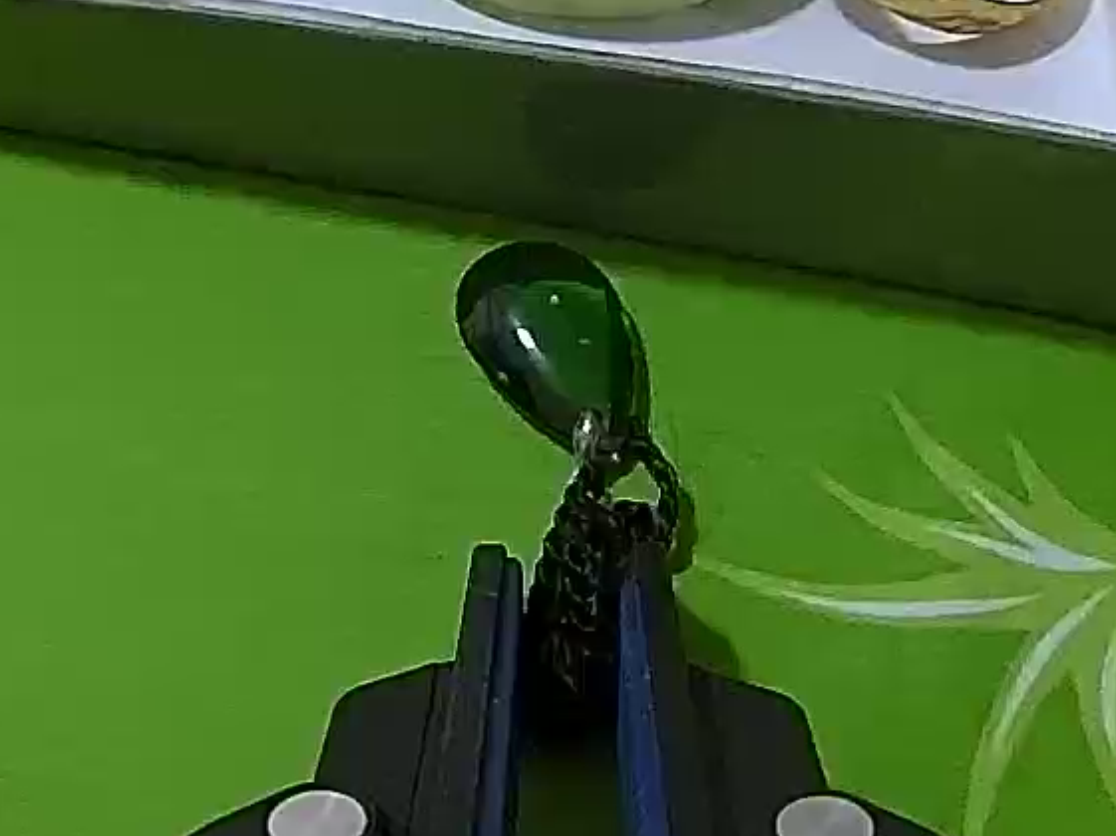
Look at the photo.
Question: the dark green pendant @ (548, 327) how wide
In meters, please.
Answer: 0.019 meters

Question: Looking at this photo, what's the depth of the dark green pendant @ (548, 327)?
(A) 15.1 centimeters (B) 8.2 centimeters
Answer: (A)

